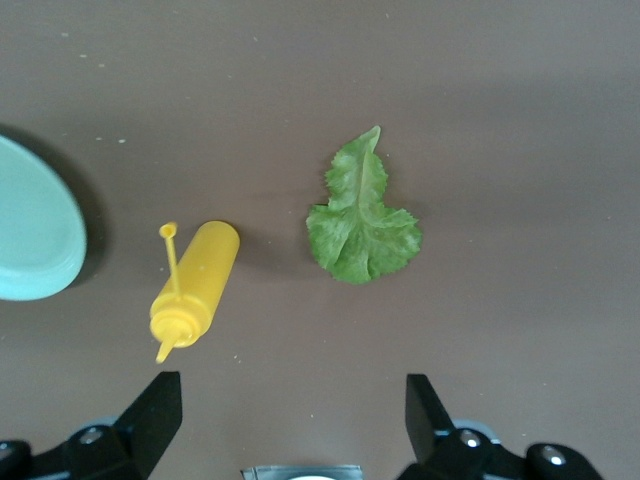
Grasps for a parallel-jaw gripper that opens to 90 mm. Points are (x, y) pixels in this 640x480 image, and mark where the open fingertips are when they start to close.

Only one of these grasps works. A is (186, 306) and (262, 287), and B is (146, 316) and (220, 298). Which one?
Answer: B

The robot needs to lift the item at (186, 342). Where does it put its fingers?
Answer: [[152, 274], [214, 340]]

